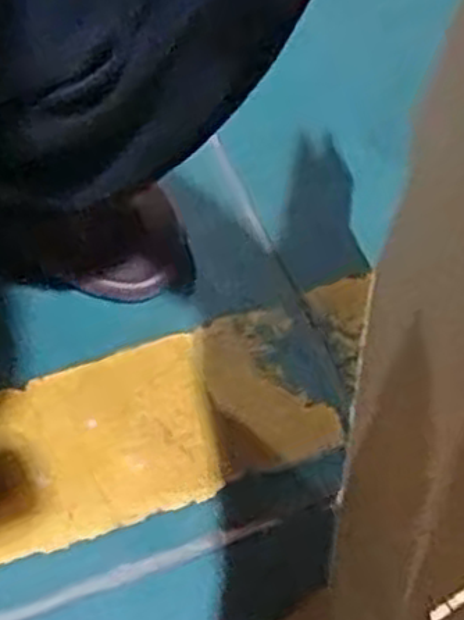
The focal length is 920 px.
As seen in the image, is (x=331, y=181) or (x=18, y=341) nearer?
(x=18, y=341)

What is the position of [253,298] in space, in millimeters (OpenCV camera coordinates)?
(14, -7, 645)

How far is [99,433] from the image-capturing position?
58.0 cm

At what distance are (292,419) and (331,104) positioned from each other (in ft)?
0.881

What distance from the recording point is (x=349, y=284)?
653 mm

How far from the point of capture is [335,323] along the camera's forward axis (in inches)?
25.13

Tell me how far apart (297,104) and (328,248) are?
13.5 cm

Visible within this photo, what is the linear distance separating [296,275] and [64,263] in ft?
0.529

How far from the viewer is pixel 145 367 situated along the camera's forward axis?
2.002 feet

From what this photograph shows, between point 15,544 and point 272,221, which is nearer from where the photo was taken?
point 15,544

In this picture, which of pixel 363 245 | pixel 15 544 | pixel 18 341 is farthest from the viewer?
pixel 363 245

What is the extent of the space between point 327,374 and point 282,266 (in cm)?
8.9

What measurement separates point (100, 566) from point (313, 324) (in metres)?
0.219

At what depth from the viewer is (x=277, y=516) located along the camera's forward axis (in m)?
0.560

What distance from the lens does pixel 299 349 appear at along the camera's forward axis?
62.5 centimetres

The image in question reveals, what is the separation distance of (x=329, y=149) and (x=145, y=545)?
33.5cm

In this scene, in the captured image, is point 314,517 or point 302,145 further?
point 302,145

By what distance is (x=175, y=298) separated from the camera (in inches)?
25.09

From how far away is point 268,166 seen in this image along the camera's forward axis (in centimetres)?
70.8

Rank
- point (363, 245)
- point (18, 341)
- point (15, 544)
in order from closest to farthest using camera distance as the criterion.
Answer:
1. point (15, 544)
2. point (18, 341)
3. point (363, 245)

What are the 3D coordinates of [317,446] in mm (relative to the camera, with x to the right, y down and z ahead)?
(54, 87, 587)

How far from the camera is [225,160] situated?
27.55 inches

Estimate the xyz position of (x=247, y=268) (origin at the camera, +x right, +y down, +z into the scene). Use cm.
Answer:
(1.0, -2.8, 65.5)
